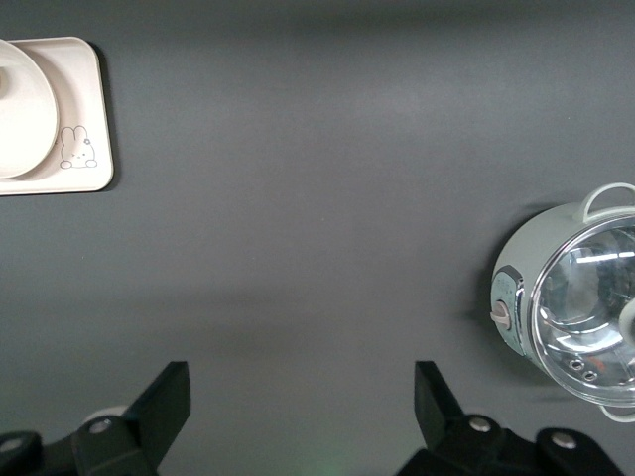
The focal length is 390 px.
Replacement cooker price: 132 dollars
### How far away from the viewer does the tray at (85,109) sit? Answer in a sentence.
The tray at (85,109) appears at a camera distance of 22.6 inches.

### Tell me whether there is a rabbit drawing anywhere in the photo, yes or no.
Yes, there is a rabbit drawing.

### Where along the depth axis is the point at (261,93), counting from the camera? Answer in a sentence.
Relative to the camera, the point at (261,93) sits at a depth of 22.0 inches.

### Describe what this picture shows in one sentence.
A dark grey surface seen from above, with a pale tray bearing a rabbit drawing and a round white item at the upper left, a light-coloured pot with a clear lid at the right, and black gripper fingers at the bottom.

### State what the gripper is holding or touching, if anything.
Nothing

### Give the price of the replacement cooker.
132 dollars

### From this vantage point, how far off is the point at (524,96)? Answer in a sentence.
The depth of the point at (524,96) is 21.3 inches.

